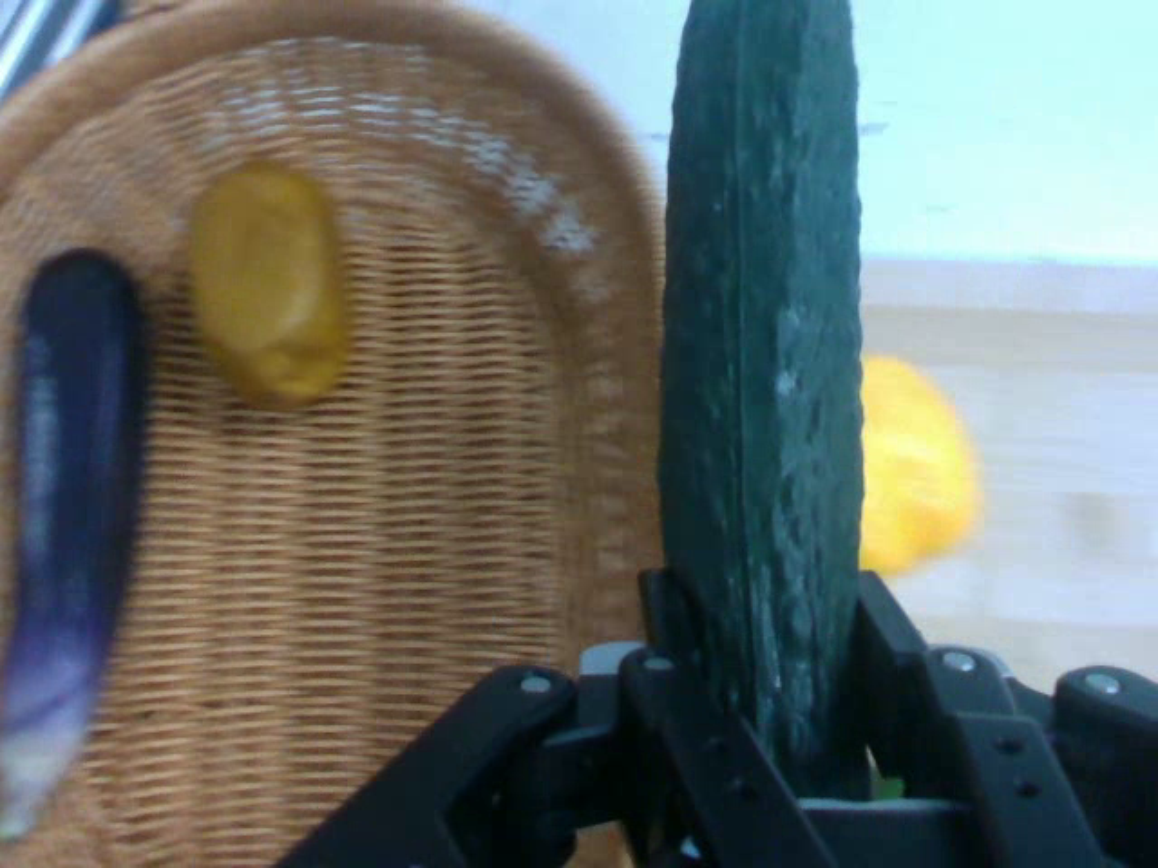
Measured end to end, the small yellow-brown potato is approximately 9 centimetres.
A gripper closing on the small yellow-brown potato needs an opening of about 5 centimetres.
Of the cucumber and the basket, the camera is farther from the basket.
Measured from the camera, the purple eggplant is 36 centimetres away.
